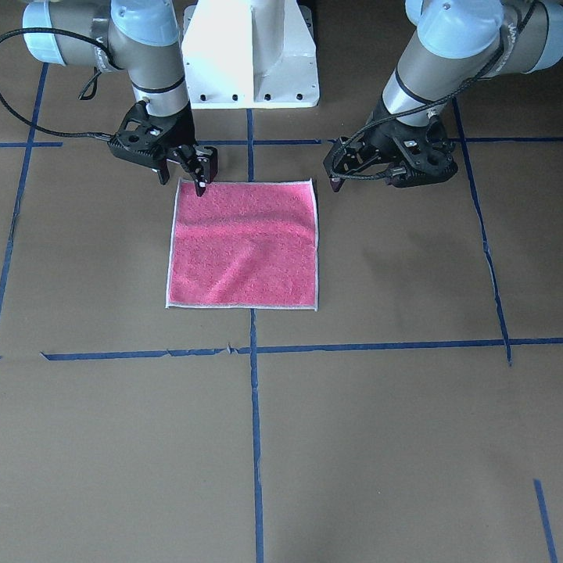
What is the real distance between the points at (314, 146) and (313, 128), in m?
0.039
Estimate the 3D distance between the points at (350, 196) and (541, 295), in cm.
36.1
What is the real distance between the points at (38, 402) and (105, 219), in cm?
31.6
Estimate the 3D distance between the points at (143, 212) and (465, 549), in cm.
71.6
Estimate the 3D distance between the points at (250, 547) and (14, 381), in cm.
42.1
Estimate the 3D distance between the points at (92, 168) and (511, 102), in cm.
81.2
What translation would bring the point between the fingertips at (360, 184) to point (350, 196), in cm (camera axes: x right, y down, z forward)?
-0.1, -0.3, 13.5
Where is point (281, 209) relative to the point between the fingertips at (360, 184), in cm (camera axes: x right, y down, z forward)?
-12.3, 2.2, 11.2
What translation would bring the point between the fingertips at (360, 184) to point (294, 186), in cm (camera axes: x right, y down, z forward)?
-10.1, -2.1, 13.4
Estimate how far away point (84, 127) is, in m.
1.000
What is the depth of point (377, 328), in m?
0.861
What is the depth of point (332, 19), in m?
1.137
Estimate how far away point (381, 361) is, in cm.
83.9
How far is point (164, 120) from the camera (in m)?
0.758
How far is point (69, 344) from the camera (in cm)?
82.6
